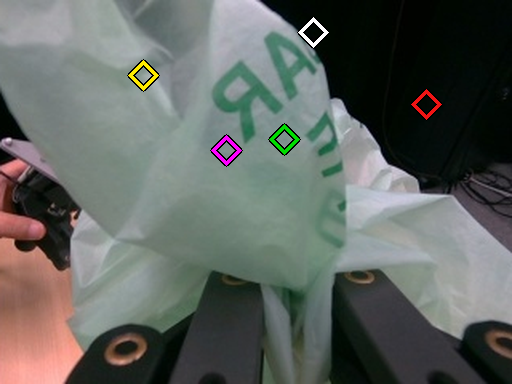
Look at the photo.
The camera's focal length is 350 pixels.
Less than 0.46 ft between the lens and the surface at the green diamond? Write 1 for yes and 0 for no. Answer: 1
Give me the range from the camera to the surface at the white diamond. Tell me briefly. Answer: 4.2 ft from the camera.
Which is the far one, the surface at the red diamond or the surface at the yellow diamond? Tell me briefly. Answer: The surface at the red diamond, by depth.
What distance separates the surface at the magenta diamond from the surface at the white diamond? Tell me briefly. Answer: Roughly 4.5 ft in a straight line.
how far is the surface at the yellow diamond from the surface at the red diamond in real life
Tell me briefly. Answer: I get 5.5 ft.
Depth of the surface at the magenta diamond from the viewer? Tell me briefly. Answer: The depth is 0.2 ft.
